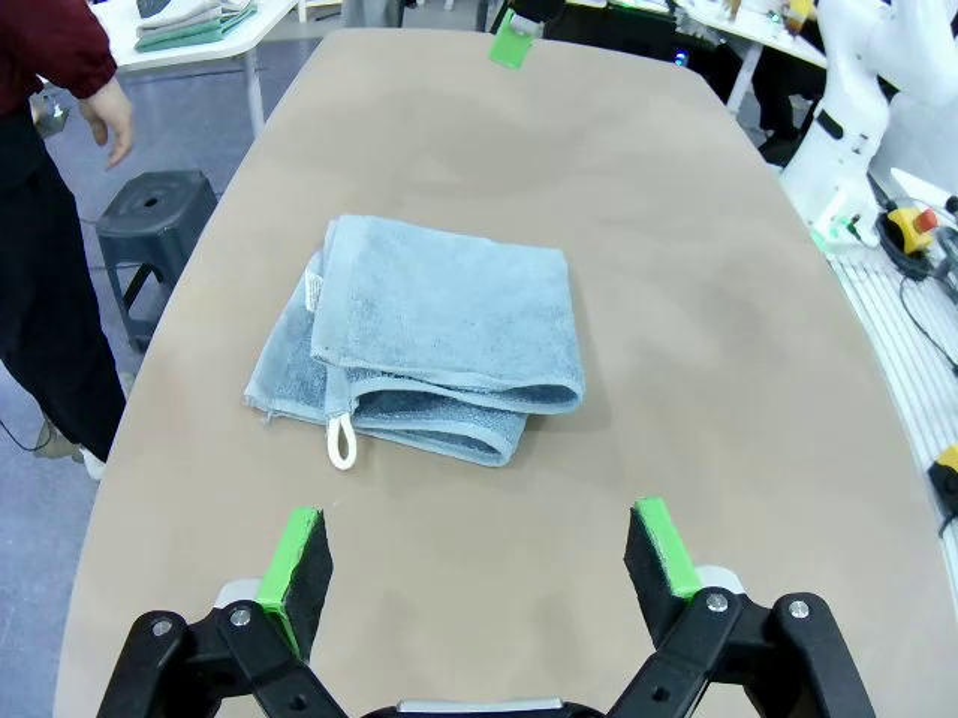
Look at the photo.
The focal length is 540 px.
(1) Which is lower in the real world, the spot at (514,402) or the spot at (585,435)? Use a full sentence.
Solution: The one that's lower is the spot at (585,435).
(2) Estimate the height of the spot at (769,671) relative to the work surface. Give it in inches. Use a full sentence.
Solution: Measured up from the work surface, the spot at (769,671) is at 7.3 in.
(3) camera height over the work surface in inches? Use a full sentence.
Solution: The camera is 11.1 in above the work surface.
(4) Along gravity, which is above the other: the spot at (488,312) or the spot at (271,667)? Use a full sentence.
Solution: Of the spot at (488,312) and the spot at (271,667), the spot at (271,667) is higher.
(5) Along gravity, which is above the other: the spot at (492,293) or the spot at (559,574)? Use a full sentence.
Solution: The one that's higher is the spot at (492,293).
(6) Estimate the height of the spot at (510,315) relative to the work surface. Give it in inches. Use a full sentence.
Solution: The spot at (510,315) is 0.9 in above the work surface.
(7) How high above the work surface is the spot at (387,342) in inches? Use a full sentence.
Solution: Measured up from the work surface, the spot at (387,342) is at 0.9 in.
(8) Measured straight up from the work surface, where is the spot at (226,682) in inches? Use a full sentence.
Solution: Relative to the work surface, the height of the spot at (226,682) is 6.7 in.
